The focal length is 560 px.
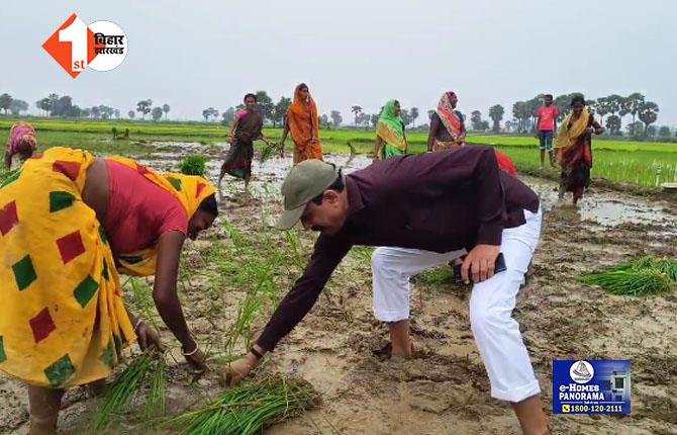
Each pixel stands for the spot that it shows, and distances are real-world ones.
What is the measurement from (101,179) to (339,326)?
177cm

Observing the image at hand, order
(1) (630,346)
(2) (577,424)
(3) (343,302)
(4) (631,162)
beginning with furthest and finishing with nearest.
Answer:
(4) (631,162) → (3) (343,302) → (1) (630,346) → (2) (577,424)

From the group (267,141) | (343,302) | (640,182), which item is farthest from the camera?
(640,182)

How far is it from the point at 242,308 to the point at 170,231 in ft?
4.23

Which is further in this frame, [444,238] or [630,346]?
[630,346]

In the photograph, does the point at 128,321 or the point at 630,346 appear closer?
the point at 128,321

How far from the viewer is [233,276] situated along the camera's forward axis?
12.7 feet

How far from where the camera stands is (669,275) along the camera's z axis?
4355 mm

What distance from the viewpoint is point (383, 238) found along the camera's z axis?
229 centimetres

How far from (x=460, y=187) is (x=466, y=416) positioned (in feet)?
3.32

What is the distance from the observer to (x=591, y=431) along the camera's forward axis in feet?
7.70

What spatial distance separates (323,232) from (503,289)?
72cm

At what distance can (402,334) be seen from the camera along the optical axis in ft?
9.71

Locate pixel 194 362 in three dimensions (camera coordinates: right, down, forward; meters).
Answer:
(-0.64, 0.64, 2.49)

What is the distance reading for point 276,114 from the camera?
47.2 metres

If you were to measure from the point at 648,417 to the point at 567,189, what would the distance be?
638 cm

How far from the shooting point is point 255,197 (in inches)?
340

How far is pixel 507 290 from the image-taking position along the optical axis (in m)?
2.13

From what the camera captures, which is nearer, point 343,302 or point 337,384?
point 337,384

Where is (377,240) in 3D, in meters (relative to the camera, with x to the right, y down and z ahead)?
(0.16, 0.09, 2.30)

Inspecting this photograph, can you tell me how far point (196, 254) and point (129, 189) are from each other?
2.87 metres

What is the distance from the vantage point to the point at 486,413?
247 cm

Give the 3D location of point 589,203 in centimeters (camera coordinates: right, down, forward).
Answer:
(400, -22, 898)
